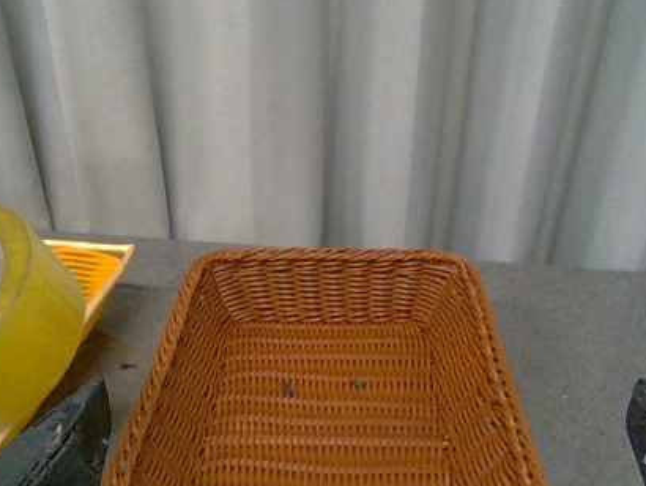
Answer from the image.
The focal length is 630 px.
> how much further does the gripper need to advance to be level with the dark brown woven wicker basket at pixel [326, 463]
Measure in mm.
212 millimeters.
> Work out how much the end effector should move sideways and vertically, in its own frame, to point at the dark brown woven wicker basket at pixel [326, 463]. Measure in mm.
Right 6 millimeters and down 255 millimeters.
